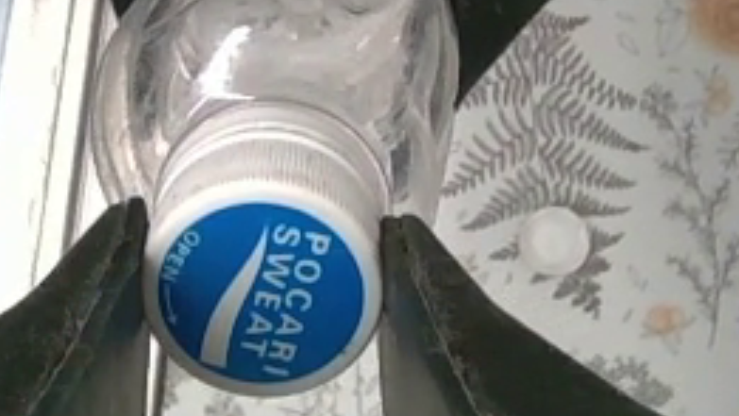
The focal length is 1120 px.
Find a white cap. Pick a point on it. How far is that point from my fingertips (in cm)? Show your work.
Where the fingertips would meet: at (269, 235), depth ~ 14.9 cm
White cap: at (267, 202), depth ~ 13.3 cm
Forward = object depth - fingertip depth = 13.3 - 14.9 = -1.6 cm
Right of the fingertips ~ 0.0 cm
Down from the fingertips ~ -0.6 cm
Total distance = sqrt(forward**2 + right**2 + down**2) = sqrt((-1.6)**2 + 0.0**2 + (-0.6)**2) = 1.7 cm
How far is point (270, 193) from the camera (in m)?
0.133
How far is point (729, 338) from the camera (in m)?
0.497
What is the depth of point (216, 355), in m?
0.094
